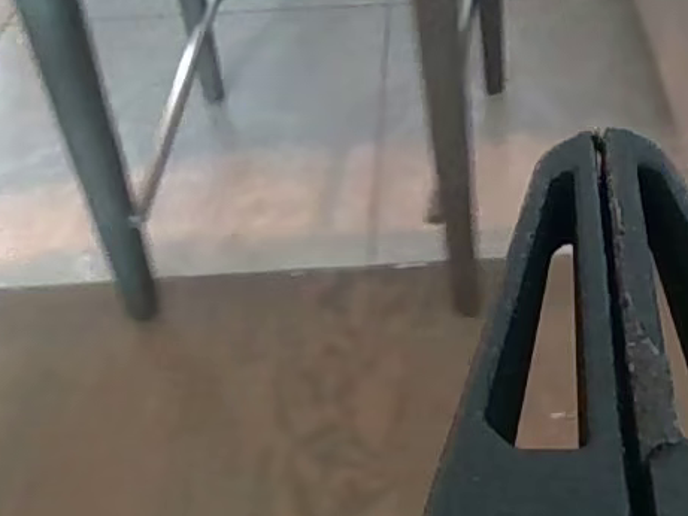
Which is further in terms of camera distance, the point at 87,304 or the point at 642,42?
the point at 642,42

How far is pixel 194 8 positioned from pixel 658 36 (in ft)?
1.919

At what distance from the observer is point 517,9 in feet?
4.724

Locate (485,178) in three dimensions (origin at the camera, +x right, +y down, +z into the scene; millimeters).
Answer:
(174, -97, 1159)

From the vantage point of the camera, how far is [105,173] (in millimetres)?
951

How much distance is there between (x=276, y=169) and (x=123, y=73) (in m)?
0.347

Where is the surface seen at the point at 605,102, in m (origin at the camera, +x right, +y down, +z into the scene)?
(0.348, -0.208, 1.240)

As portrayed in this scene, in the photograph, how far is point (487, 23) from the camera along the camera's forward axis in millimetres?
1205

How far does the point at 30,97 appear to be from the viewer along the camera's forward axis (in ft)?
4.651

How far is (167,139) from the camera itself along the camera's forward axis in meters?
1.080

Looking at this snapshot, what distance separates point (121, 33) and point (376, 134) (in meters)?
0.502

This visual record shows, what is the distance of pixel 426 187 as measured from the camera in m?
1.157

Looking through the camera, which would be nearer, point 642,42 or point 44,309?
point 44,309

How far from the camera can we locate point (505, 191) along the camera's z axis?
44.77 inches

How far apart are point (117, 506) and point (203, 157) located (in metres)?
0.498

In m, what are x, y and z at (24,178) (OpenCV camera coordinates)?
(-0.386, -0.102, 1.278)

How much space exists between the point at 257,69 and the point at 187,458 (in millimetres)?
654

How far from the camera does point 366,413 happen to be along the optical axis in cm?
92.9

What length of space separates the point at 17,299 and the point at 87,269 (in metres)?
0.076

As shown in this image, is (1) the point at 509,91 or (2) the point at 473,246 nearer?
(2) the point at 473,246

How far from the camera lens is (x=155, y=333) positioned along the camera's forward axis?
3.439 feet
